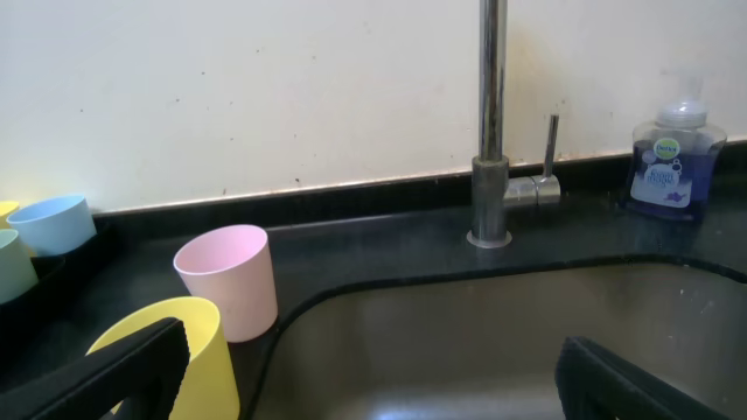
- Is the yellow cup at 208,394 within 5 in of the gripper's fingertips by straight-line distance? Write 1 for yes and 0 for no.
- 0
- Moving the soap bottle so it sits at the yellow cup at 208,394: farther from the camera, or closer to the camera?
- Closer
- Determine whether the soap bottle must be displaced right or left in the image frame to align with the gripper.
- Left
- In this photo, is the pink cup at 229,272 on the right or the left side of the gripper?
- Left
